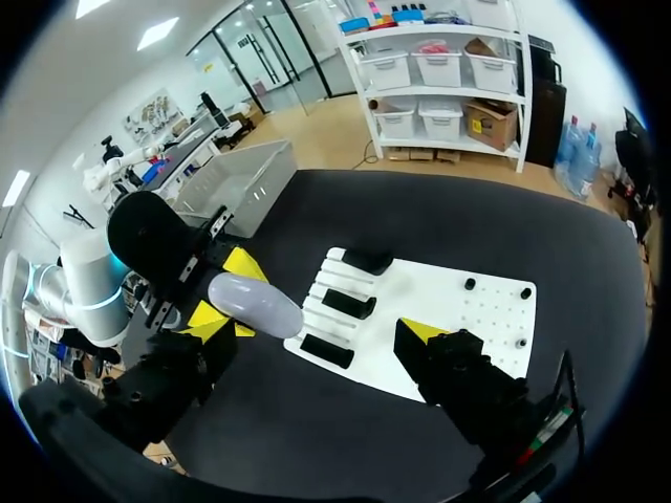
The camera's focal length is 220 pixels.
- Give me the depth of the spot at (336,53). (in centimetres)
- Somewhere near 244 centimetres.
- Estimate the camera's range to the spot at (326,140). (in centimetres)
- It's roughly 217 centimetres from the lens.
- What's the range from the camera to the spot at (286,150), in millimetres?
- 458 millimetres, roughly.
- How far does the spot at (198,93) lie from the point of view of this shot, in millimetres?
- I'd say 3296 millimetres.
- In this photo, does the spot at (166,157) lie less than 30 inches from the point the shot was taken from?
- Nope
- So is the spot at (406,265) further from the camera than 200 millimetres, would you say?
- Yep
